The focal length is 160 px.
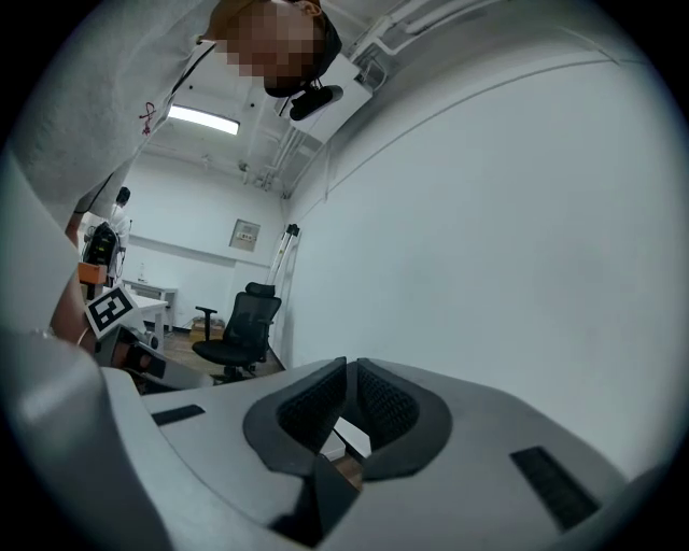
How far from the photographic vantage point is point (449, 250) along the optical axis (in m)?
0.592

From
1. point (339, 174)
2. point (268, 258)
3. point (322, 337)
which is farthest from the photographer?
point (268, 258)

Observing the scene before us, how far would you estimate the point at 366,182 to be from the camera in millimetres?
1161

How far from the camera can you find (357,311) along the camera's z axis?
3.187 ft

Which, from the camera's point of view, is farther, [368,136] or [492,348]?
[368,136]

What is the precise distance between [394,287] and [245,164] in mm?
3073

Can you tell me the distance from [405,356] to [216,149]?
13.072 ft

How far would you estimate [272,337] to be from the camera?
2.422 meters

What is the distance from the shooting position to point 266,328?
4.237 ft

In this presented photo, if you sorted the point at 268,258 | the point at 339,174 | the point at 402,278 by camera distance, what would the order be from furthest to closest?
the point at 268,258 > the point at 339,174 > the point at 402,278

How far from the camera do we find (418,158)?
0.784 meters

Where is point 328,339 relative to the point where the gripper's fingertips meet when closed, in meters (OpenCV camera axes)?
(-0.122, 0.411, 1.061)

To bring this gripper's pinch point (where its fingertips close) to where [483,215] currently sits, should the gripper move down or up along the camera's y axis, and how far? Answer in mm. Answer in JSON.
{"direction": "up", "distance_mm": 286}

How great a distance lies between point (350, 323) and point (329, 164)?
201.7cm

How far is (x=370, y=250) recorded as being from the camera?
986mm

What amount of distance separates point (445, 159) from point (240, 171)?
360.8 cm

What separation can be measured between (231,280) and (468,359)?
11.106 ft

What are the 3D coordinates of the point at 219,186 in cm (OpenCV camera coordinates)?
(-253.7, -181.2, 252.3)

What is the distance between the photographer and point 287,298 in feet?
6.918

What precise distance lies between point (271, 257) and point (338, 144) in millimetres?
2286

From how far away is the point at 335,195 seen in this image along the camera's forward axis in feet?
5.089

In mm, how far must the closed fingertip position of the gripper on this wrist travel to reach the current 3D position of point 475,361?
599

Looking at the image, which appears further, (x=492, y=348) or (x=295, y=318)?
(x=295, y=318)

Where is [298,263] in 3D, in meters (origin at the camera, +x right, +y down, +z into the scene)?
(-0.602, -0.180, 2.015)

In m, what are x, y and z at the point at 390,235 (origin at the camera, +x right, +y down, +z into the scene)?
(0.245, -0.235, 0.877)

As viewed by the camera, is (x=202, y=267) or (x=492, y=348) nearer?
(x=492, y=348)

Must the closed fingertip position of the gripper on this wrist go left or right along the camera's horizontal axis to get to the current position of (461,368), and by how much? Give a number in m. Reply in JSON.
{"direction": "right", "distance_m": 0.415}
